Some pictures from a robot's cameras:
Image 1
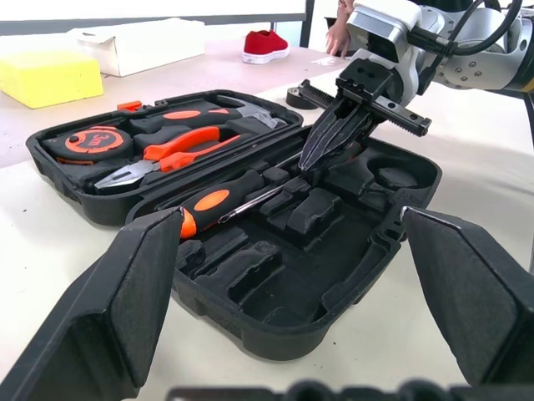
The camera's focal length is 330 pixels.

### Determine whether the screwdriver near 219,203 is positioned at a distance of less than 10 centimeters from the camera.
No.

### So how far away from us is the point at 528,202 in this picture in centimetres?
About 30.9 centimeters.

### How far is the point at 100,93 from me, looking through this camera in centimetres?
About 46.1 centimeters.

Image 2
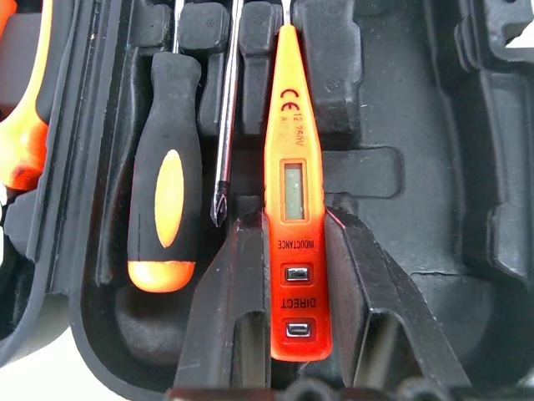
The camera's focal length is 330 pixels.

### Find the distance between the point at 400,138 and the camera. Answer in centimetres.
About 11.8 centimeters.

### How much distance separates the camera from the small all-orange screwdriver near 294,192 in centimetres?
About 9.2 centimeters.

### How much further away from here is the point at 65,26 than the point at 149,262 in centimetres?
About 2.1 centimeters.

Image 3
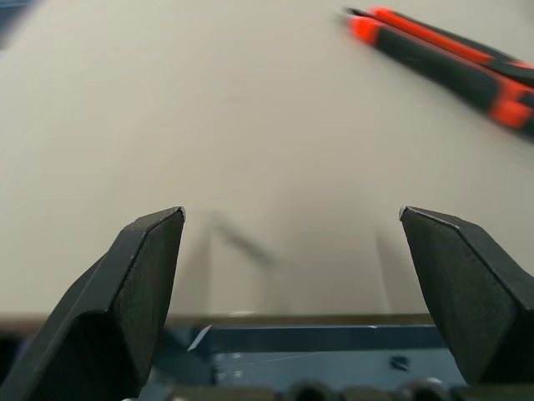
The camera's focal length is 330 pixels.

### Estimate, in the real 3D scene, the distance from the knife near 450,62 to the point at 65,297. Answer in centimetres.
About 20.3 centimeters.

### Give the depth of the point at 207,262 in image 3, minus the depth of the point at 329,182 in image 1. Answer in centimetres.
-14.4 centimeters.

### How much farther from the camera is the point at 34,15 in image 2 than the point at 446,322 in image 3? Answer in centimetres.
5.8 centimeters.

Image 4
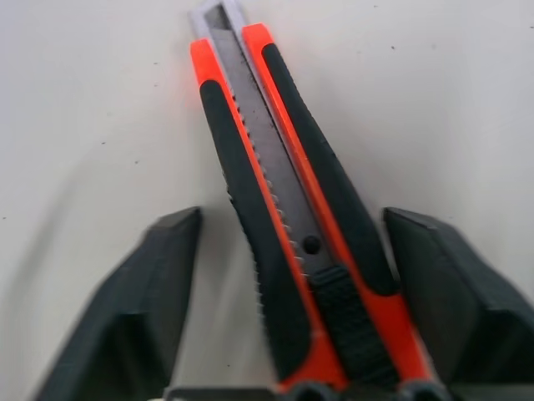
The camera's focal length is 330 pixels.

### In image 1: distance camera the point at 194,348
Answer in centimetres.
About 16.1 centimeters.

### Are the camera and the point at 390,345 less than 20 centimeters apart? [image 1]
Yes.

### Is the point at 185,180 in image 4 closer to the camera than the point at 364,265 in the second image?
No.

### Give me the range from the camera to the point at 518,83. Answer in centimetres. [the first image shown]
About 28.0 centimeters.

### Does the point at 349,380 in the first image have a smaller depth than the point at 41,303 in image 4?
No.

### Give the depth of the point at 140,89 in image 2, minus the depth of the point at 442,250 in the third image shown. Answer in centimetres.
4.0 centimeters.

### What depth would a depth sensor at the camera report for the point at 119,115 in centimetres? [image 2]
About 11.6 centimeters.

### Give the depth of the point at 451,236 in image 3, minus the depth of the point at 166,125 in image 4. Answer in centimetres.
-3.4 centimeters.

